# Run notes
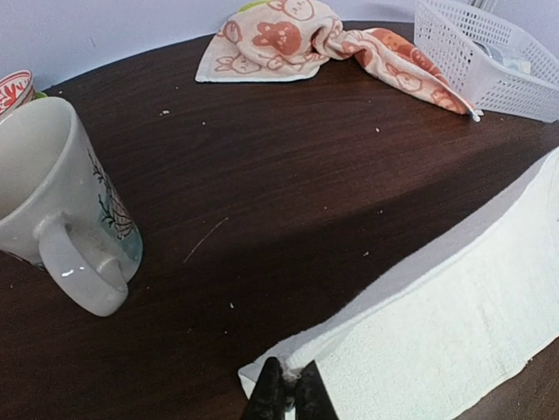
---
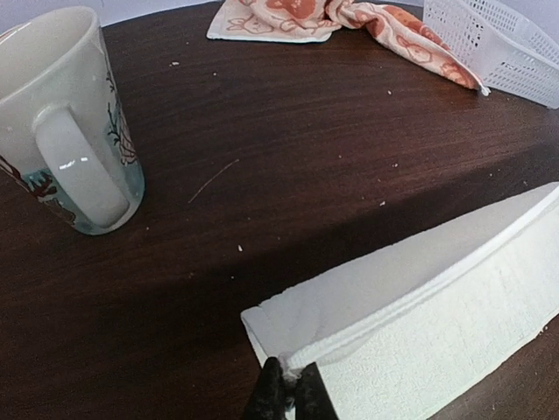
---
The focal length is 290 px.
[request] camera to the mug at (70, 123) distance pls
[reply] Approx. 86 mm.
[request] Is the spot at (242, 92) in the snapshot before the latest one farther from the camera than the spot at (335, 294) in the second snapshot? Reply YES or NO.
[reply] YES.
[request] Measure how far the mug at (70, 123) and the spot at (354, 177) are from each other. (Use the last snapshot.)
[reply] Approx. 211 mm.
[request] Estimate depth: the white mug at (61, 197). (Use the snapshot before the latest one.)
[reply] Approx. 113 mm.
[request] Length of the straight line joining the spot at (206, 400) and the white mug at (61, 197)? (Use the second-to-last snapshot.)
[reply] Approx. 166 mm.
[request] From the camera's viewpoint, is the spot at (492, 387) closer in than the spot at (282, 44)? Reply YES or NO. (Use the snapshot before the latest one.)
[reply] YES.
